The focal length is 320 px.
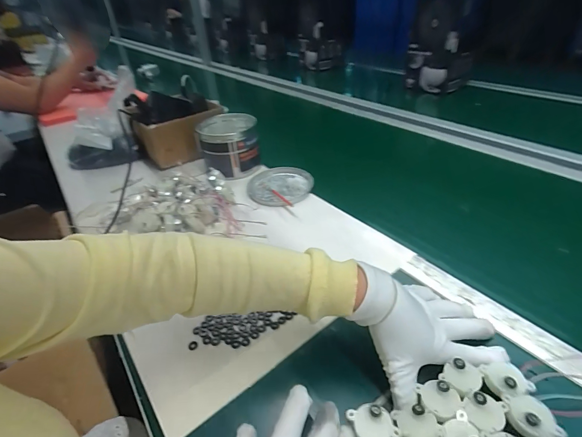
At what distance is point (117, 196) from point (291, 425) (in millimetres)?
562

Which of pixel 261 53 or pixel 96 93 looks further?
pixel 261 53

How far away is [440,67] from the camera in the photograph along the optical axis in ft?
3.49

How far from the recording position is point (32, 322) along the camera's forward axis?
0.751ft

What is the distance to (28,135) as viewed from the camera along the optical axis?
50.47 inches

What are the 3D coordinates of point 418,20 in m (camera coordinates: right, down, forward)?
(0.431, -0.666, 1.068)

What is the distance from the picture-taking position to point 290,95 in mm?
1260

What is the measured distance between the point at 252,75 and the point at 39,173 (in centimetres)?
94.6

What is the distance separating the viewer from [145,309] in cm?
28.6

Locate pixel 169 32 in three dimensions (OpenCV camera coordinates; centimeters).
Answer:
(-84.7, -129.8, 221.3)

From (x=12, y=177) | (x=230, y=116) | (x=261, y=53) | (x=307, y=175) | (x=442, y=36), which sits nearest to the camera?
(x=307, y=175)

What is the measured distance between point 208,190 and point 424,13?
95.4 cm

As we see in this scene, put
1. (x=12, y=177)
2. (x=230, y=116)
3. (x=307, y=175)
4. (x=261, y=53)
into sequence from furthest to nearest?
(x=261, y=53) > (x=12, y=177) > (x=230, y=116) > (x=307, y=175)

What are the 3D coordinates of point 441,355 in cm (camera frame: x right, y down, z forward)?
(15.0, 13.6, 31.5)

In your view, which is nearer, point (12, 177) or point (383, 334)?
point (383, 334)

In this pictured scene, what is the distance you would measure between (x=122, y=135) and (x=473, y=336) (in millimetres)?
802

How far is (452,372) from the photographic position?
0.995 feet

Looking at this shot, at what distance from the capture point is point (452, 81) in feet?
3.56

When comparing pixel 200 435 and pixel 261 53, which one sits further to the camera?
pixel 261 53

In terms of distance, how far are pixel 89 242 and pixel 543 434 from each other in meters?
0.41

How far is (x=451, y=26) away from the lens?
1.01 metres

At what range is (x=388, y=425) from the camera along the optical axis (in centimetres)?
27.0

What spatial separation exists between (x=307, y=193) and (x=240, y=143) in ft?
0.56
